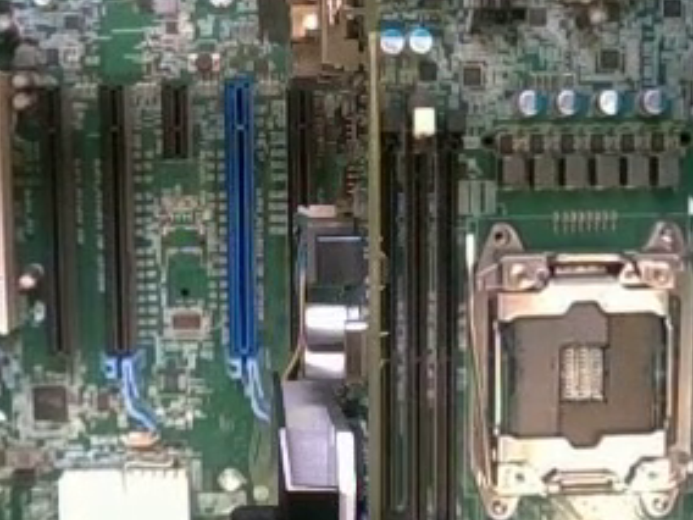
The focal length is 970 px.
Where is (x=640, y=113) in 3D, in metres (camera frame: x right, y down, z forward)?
(0.097, -0.049, 0.328)

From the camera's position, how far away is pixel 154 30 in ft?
1.020

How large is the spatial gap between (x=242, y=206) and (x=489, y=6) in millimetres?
104

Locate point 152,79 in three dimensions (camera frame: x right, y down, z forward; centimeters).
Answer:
(-6.4, -6.0, 31.2)

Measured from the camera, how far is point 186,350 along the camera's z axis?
1.063ft

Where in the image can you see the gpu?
(315,379)

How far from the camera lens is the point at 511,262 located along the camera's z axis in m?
0.326

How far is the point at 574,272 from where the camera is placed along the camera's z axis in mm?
331

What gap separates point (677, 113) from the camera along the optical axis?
0.331 metres

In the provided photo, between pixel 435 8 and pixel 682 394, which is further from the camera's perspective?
pixel 682 394

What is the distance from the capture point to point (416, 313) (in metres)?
0.325

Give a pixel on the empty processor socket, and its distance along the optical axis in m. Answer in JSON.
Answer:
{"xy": [584, 367], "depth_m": 0.336}

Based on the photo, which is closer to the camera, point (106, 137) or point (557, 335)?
point (106, 137)

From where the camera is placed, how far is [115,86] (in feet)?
1.020

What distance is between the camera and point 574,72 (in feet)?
1.067

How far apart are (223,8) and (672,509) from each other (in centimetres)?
23.0

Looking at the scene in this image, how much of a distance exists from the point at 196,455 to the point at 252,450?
0.063ft

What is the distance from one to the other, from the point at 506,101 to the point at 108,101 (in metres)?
0.131

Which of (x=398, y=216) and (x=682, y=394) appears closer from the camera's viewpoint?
(x=398, y=216)
